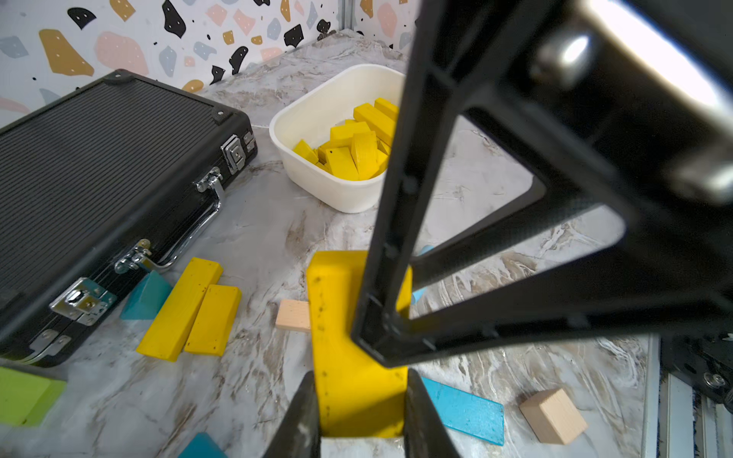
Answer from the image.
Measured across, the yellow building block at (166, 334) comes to 3.3 cm.
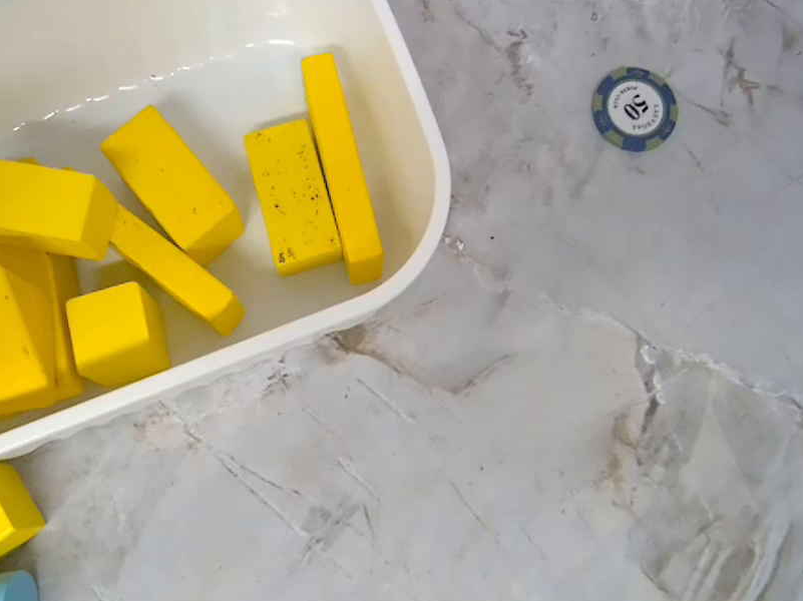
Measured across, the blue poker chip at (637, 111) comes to 4.0 cm.
